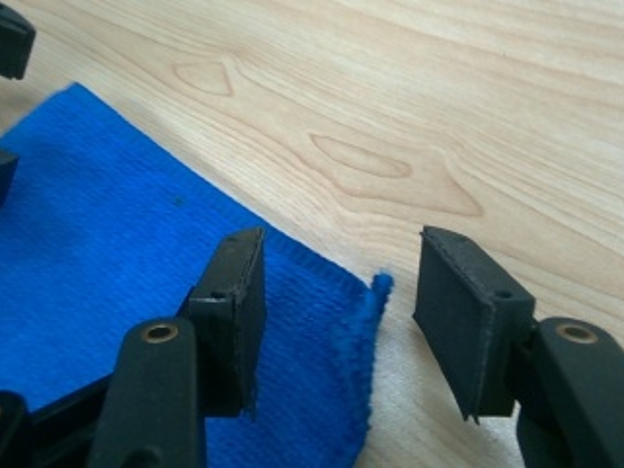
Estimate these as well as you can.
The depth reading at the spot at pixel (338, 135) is 0.146 m.
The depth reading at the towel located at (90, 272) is 0.112 m.
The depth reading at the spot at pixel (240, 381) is 0.071 m.
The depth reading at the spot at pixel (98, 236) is 0.119 m.
